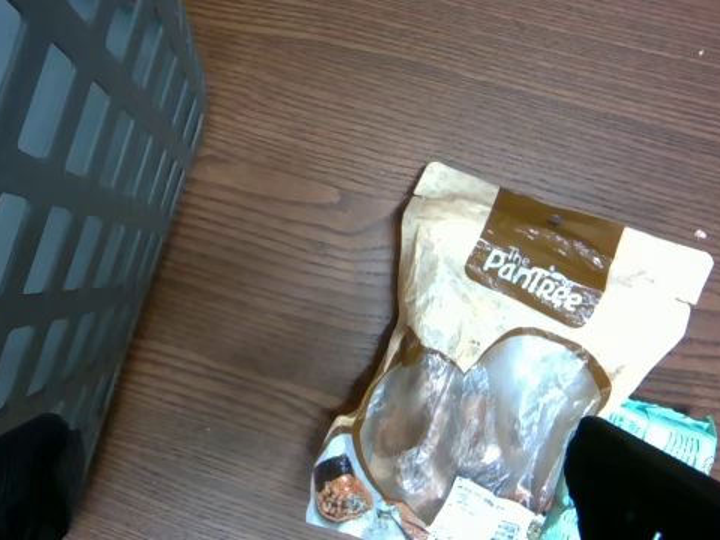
If the robot grabbed at the view's centre and missed the snack pouch at <548, 294>, on which side of the snack pouch at <548, 294> did that attempt land, left or right?

Left

In a top-bottom mirrored copy of this photo, which side shows the label at <543, 252>, left or right?

Right

Does hugging the left side of the frame give more or less clearance from the label at <543, 252> than hugging the right side?

More

